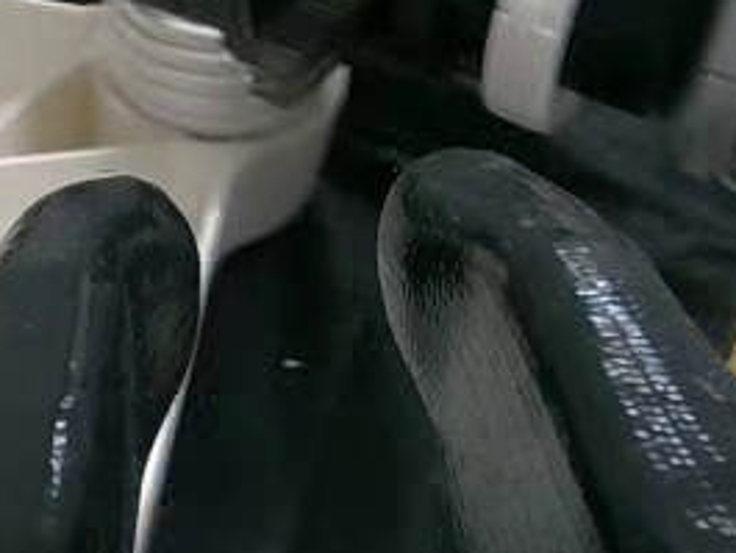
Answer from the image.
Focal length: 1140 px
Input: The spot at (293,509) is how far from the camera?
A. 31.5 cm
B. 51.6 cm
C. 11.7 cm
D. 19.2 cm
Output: D
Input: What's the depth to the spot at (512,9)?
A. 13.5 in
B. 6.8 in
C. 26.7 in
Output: B
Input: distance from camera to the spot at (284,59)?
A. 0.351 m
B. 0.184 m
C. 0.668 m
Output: B
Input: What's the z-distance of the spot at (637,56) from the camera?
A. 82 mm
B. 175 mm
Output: B
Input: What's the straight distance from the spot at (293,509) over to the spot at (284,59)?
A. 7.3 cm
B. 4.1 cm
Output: A
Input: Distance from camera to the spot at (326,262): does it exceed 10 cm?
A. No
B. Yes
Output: B
